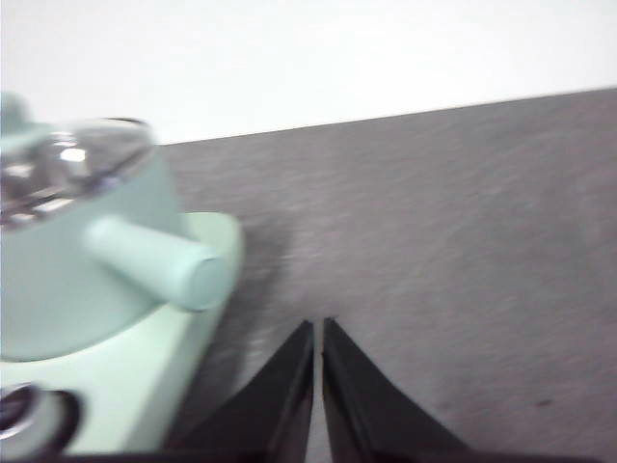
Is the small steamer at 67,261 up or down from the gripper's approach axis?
It's down in the gripper's frame.
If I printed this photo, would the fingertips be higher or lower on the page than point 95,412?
The fingertips are higher in the photo.
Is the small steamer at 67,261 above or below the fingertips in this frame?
In the frame, the small steamer at 67,261 is above the fingertips.
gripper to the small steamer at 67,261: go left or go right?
It's left for the small steamer at 67,261.
